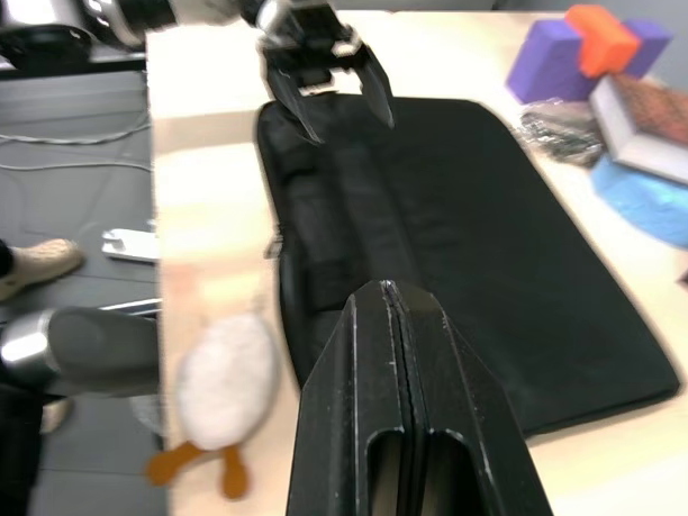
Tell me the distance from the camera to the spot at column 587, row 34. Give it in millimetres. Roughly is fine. 557
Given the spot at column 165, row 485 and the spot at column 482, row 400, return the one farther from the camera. spot at column 165, row 485
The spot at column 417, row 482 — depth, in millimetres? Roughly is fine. 63
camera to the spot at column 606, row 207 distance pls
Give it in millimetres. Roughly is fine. 493
